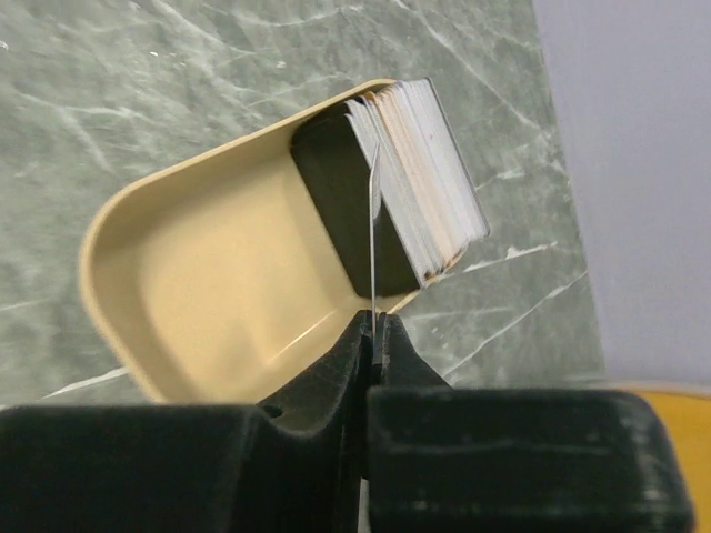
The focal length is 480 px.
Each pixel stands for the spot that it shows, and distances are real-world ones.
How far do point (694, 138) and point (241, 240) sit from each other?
0.310 m

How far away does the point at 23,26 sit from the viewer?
0.659ft

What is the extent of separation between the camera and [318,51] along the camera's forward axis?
0.272m

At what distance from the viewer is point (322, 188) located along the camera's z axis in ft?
0.803

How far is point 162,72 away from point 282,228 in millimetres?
89

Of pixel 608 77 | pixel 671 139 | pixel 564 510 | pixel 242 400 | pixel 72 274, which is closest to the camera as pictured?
pixel 564 510

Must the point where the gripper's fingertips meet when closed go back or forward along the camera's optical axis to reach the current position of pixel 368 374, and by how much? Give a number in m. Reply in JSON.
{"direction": "back", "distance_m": 0.051}

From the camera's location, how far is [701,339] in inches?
13.23

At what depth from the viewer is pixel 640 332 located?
372mm

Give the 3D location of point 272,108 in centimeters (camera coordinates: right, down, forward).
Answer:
(-4.2, -8.2, 25.5)

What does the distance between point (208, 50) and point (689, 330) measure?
0.373 m

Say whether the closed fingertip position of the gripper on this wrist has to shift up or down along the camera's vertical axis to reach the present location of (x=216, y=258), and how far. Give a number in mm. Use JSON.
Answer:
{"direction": "up", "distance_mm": 22}

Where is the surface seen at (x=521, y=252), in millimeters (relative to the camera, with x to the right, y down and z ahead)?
(125, -10, 351)

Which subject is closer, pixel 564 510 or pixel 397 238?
pixel 564 510

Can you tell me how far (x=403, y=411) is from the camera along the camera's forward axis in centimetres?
3.4

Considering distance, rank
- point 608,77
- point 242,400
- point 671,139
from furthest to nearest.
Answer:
1. point 608,77
2. point 671,139
3. point 242,400

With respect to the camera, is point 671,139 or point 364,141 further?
point 671,139

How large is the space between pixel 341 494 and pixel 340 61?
0.262 m

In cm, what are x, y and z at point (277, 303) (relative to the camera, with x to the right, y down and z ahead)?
(-3.8, 1.8, 24.3)

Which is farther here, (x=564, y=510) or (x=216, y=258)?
(x=216, y=258)

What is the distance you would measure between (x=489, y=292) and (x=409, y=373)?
24.7 centimetres

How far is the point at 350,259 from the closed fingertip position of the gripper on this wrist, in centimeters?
11.0

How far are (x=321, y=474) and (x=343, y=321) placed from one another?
20.6 centimetres

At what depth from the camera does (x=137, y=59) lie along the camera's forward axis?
22.1 cm

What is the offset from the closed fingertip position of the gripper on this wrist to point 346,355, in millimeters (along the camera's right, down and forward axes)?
(-9, 2, -41)

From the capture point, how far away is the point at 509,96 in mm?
360

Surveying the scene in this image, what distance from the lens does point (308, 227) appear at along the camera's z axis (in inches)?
10.06
